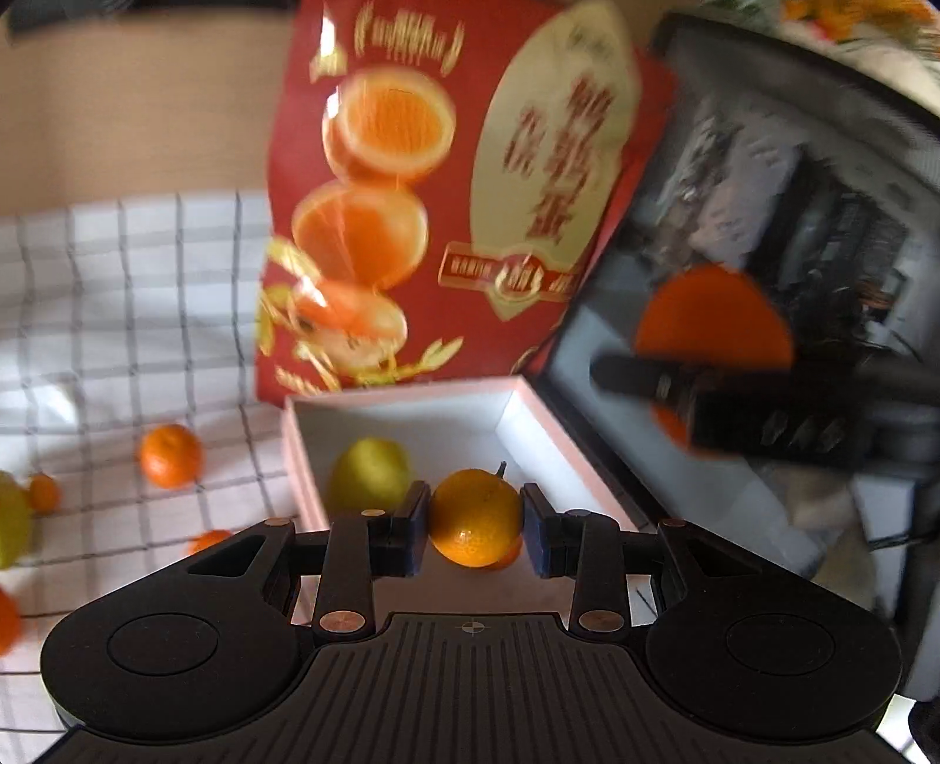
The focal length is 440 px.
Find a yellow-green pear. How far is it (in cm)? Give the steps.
Location: (367, 473)
Edge pixels: (328, 479), (412, 472)
Size in the image = √((412 − 328)² + (479 − 472)²) = 84 px
Real size ≈ 5.4 cm
Distance from the camera = focal length × real size / size in the image = 440 × 5.4 / 84 = 28.3 cm
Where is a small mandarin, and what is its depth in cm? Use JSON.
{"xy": [474, 518], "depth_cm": 12.8}
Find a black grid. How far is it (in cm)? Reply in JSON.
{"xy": [147, 324], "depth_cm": 27.3}
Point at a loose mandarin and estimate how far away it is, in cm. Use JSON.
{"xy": [170, 456], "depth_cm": 23.9}
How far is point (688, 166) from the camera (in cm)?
38.3
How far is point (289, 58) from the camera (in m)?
0.187
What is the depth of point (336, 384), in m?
0.319
